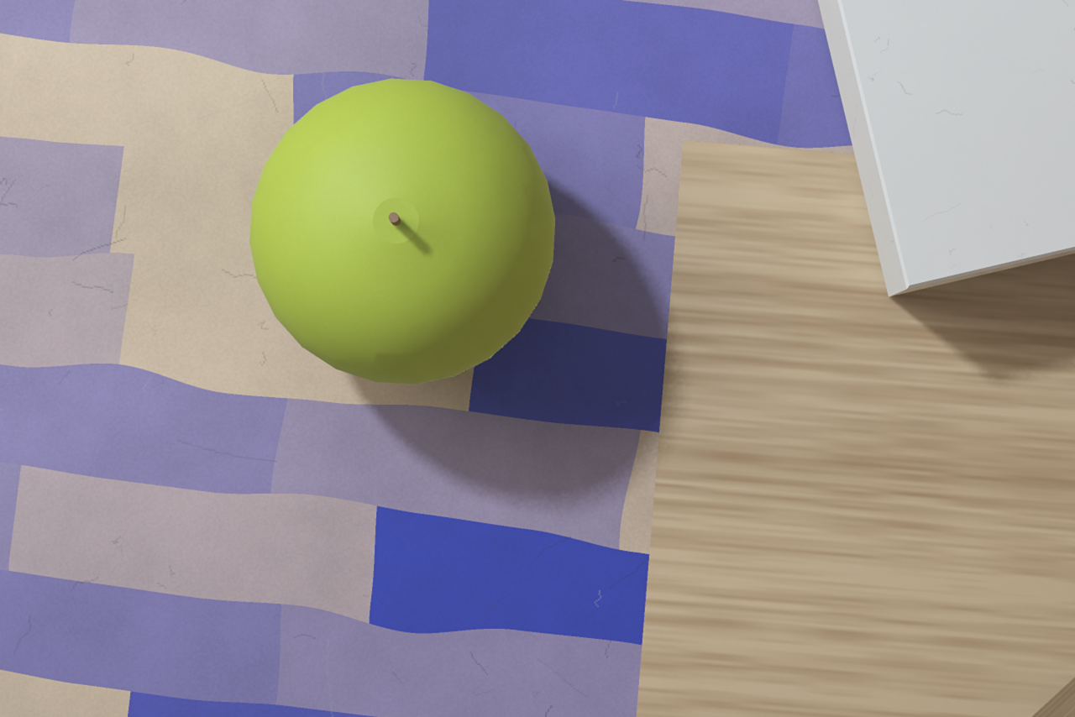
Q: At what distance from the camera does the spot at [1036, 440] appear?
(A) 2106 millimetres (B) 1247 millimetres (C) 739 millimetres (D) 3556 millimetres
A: C
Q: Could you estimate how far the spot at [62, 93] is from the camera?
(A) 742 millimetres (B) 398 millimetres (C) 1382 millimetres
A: A
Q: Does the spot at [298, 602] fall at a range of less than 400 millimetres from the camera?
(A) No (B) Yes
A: A
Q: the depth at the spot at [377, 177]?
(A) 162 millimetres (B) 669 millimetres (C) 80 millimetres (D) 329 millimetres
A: B
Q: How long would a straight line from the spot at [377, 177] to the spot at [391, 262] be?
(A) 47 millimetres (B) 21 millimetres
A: B
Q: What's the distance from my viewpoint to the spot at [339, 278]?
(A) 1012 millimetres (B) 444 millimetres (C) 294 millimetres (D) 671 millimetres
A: D
